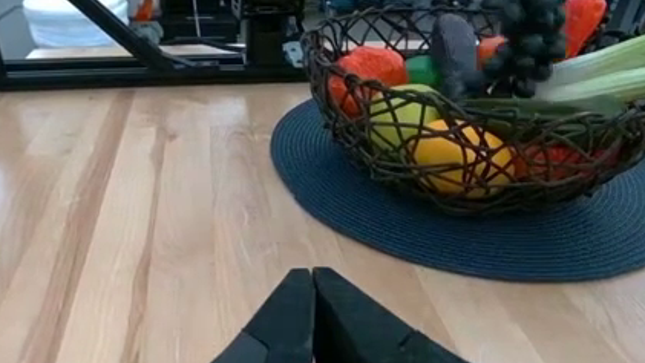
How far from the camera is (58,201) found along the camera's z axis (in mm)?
392

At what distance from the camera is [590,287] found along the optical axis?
35.9cm

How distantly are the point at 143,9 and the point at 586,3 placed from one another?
265.0cm

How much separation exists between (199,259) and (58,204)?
0.473 feet

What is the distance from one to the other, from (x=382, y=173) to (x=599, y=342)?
0.18m

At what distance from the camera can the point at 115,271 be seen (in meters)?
0.33

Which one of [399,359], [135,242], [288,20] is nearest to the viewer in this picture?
[399,359]

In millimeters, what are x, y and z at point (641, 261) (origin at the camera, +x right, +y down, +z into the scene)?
(228, 58, 385)

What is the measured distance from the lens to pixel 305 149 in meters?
0.50

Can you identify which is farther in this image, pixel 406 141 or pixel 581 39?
pixel 581 39

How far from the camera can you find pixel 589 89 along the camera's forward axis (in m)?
0.41

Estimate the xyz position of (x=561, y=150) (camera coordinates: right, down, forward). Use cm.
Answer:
(15.4, -1.9, 34.6)

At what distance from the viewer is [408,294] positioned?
33.6 cm

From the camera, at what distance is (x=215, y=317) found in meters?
0.30

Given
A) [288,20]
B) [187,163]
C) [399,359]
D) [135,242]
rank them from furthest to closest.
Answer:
1. [288,20]
2. [187,163]
3. [135,242]
4. [399,359]

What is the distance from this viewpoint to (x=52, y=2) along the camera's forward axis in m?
1.95

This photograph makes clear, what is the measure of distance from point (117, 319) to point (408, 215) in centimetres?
23.5

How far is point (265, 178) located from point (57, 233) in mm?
182

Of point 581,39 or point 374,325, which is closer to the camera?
point 374,325

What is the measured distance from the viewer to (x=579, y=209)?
438 millimetres

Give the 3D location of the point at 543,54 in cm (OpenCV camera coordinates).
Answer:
(17.3, -10.0, 42.0)

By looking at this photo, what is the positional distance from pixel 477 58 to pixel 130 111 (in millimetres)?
373
